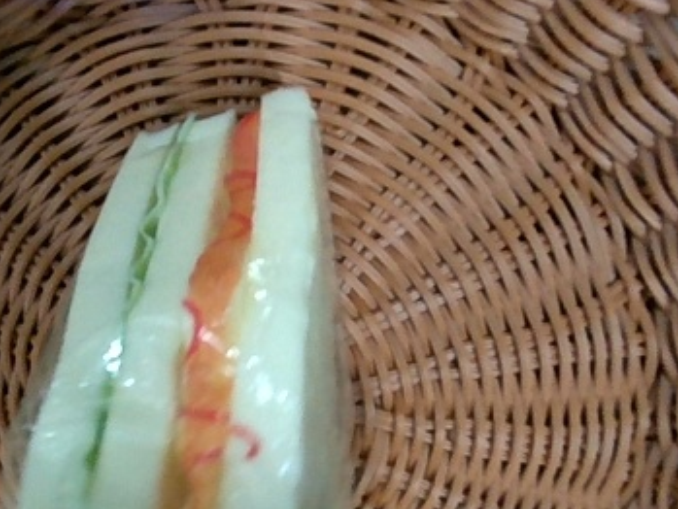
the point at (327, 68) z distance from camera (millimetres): 196
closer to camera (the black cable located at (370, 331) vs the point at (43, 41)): No black cable in this image
